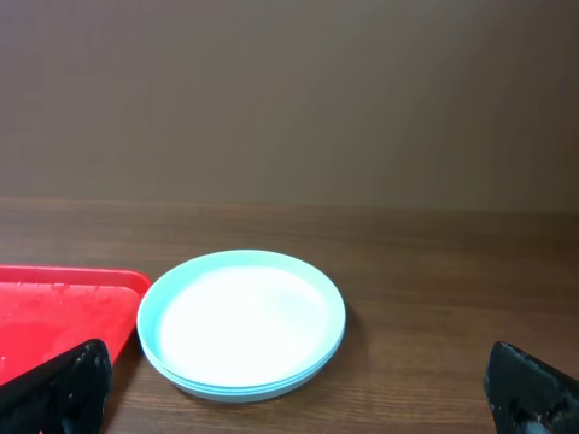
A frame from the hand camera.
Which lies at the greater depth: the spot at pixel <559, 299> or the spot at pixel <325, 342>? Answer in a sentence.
Between the spot at pixel <325, 342> and the spot at pixel <559, 299>, the one that lies farther from the camera is the spot at pixel <559, 299>.
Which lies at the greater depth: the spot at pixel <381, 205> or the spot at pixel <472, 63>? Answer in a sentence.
Between the spot at pixel <472, 63> and the spot at pixel <381, 205>, the one that lies farther from the camera is the spot at pixel <381, 205>.
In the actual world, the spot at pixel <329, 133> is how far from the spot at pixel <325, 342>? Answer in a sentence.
The direct distance between the spot at pixel <329, 133> and the spot at pixel <325, 342> works out to 34.3 cm.
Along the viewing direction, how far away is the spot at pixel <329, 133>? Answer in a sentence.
The spot at pixel <329, 133> appears at a camera distance of 58.1 cm.
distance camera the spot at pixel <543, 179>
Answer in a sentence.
The photo places the spot at pixel <543, 179> at a depth of 59.8 cm.
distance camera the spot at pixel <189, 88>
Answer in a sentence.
Along the camera's viewing axis, the spot at pixel <189, 88> is 56.1 cm out.
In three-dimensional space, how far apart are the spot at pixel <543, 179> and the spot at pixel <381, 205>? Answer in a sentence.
The spot at pixel <381, 205> lies at a distance from the spot at pixel <543, 179> of about 25.3 cm.
